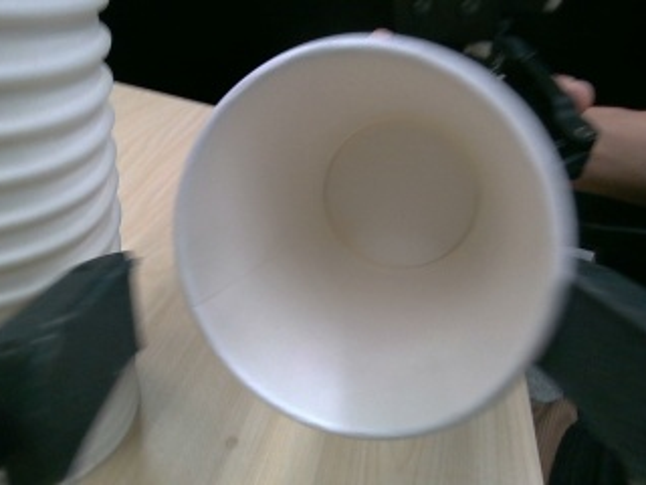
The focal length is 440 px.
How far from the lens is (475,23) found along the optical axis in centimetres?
19.0

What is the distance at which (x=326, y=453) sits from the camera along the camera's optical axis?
8.46 inches

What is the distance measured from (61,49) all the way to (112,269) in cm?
6.6

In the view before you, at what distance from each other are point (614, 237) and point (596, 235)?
13mm

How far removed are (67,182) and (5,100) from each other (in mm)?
26

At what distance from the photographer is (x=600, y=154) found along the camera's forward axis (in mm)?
334

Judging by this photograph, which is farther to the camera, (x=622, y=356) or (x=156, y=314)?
(x=156, y=314)

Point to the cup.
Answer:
[376, 233]

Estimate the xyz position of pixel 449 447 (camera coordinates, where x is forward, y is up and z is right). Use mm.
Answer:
(233, -107, 65)

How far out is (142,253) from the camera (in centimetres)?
30.2

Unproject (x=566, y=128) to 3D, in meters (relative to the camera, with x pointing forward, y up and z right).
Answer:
(0.170, 0.042, 0.089)

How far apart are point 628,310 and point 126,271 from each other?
0.08 m

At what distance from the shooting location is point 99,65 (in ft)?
0.40

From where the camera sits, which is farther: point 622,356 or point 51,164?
point 51,164

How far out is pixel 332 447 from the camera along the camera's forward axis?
218 millimetres

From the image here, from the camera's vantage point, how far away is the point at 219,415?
0.22 meters

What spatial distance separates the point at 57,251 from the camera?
11.7 centimetres

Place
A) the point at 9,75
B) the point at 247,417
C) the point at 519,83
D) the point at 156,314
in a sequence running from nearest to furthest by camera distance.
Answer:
the point at 9,75 < the point at 519,83 < the point at 247,417 < the point at 156,314
